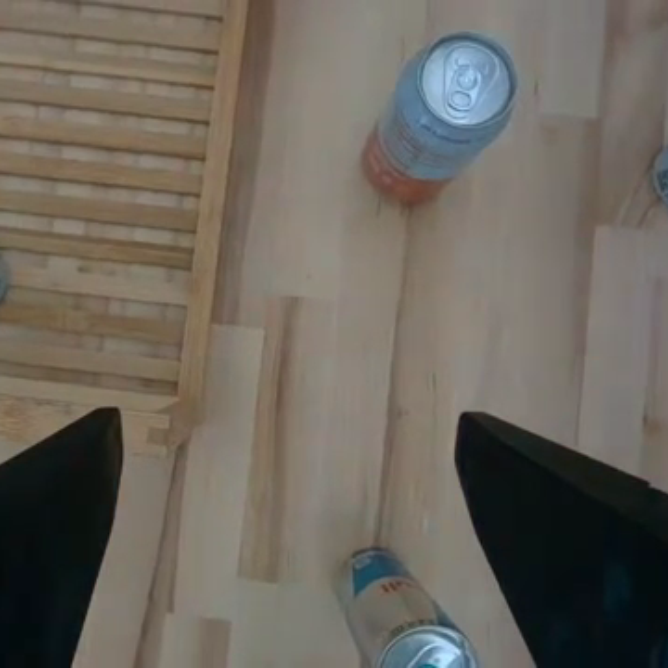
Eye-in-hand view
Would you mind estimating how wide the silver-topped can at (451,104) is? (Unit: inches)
2.4 in
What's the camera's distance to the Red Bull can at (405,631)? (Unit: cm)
28.3 cm
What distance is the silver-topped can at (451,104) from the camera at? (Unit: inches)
12.4 in
